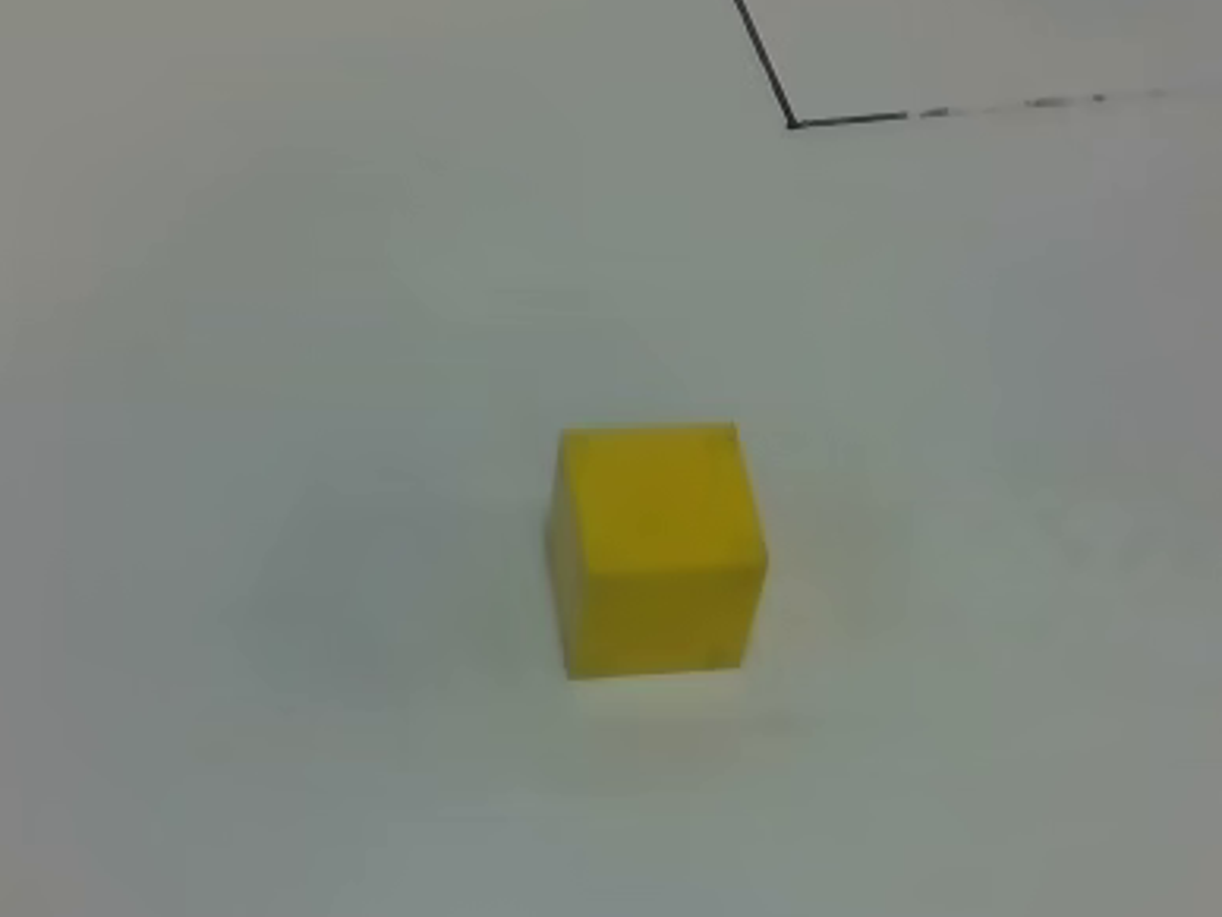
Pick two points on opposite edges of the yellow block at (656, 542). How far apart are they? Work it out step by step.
Actual size ≈ 5.2 cm
Endpoints: (650, 427), (663, 676)
Size in pixels = √((663 − 650)² + (676 − 427)²) = 249 px
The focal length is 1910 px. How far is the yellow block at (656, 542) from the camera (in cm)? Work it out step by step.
Depth = focal length × actual size / size in pixels = 1910 × 5.2 / 249 = 39.9 cm
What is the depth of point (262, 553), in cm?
41.4
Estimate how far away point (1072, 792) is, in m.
0.384
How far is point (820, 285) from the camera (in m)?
0.468
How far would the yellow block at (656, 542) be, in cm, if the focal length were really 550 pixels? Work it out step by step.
Depth = focal length × actual size / size in pixels = 550 × 5.2 / 249 = 11.5 cm
